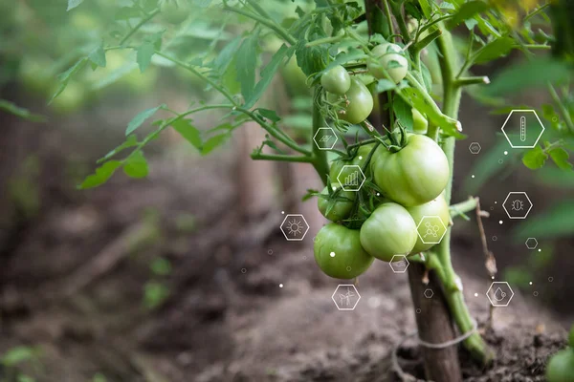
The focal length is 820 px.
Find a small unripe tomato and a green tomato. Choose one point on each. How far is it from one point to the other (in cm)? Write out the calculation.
Small unripe tomato: at (341, 252), depth ≈ 75.2 cm
Green tomato: at (411, 171), depth ≈ 71.4 cm
Gap across the image ≈ 9.5 cm
Depth gap = 75.2 - 71.4 = 3.8 cm
Distance = sqrt(gap across the image^2 + depth gap^2) = sqrt(9.5^2 + 3.8^2) = 10.2 cm
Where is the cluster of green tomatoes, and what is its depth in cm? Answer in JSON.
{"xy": [388, 175], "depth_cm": 72.9}
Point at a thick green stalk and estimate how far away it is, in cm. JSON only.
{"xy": [443, 245], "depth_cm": 89.8}
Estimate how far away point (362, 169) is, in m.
0.771
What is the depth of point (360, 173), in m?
0.777
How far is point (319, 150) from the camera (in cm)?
86.8
